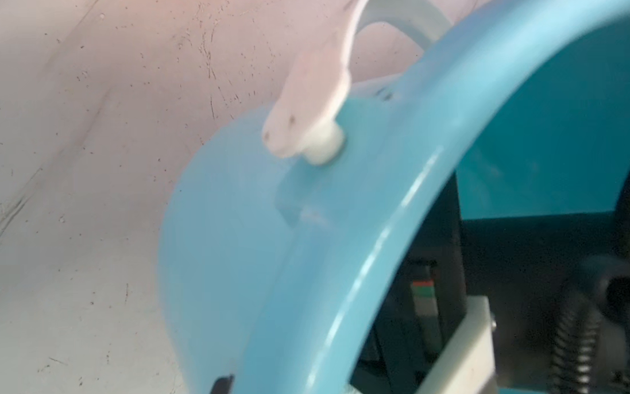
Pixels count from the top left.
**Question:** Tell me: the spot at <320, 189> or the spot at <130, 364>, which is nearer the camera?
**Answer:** Closer: the spot at <320, 189>

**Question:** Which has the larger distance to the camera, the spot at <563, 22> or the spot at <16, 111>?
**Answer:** I think the spot at <16, 111>.

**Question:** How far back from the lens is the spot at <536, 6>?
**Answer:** Close to 7.0 cm.

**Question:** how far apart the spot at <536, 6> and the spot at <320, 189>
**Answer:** I'd say 4.7 cm.

